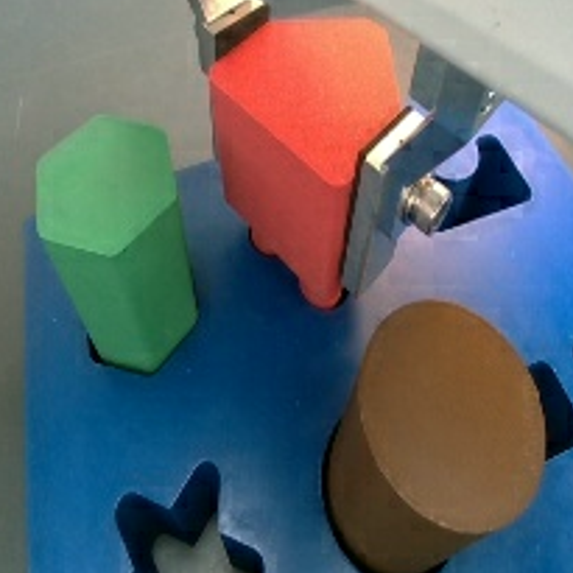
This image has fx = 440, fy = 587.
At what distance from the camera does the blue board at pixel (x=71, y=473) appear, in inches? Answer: The blue board at pixel (x=71, y=473) sits about 5.4 in away.
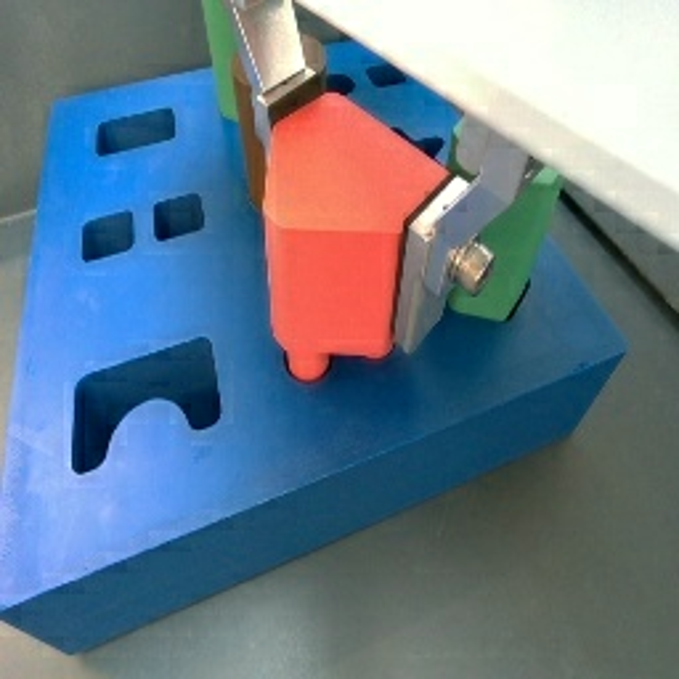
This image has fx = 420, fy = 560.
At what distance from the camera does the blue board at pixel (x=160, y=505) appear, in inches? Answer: The blue board at pixel (x=160, y=505) sits about 5.1 in away.
